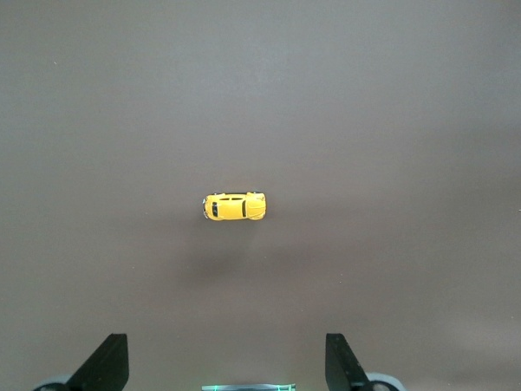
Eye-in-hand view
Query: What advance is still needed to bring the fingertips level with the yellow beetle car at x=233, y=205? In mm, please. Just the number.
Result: 412
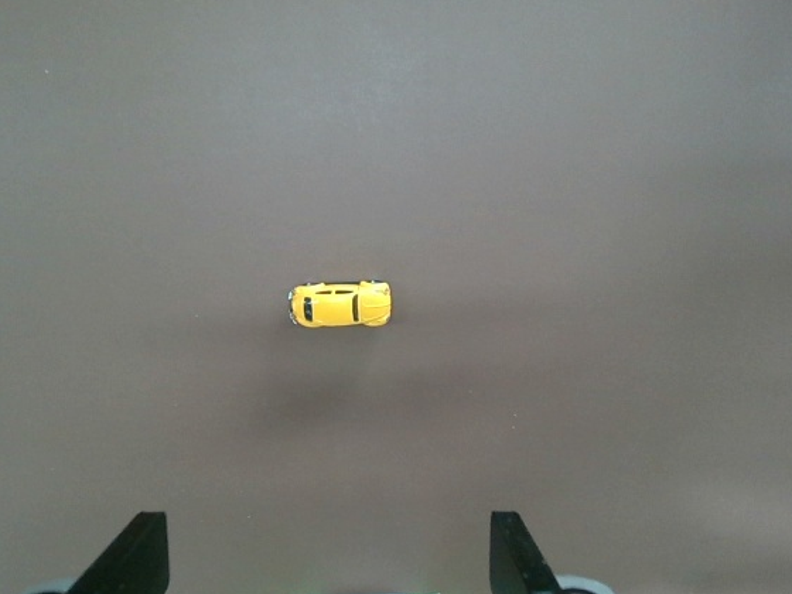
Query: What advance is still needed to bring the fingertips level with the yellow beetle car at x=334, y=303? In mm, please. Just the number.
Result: 413
